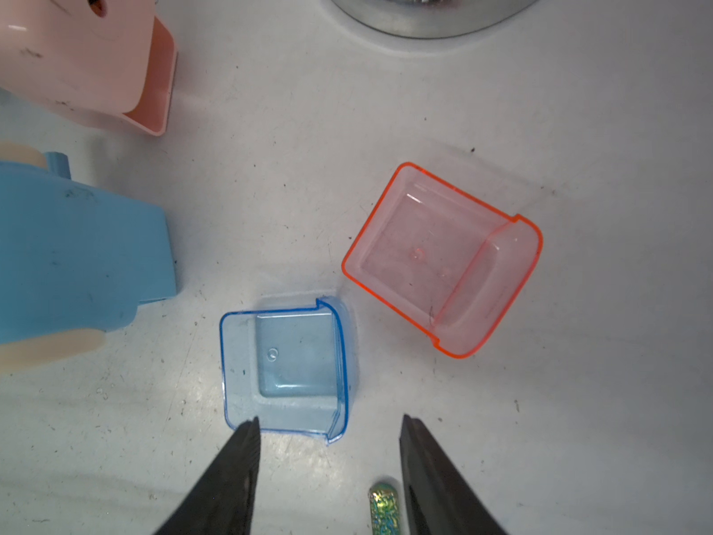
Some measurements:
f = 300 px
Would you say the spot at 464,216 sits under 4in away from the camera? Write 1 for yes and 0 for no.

0

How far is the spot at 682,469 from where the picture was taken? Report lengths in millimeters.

145mm

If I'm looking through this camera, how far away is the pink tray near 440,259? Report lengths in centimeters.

15.3cm

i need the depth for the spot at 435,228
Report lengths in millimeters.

153mm

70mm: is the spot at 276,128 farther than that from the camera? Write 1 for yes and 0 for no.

1

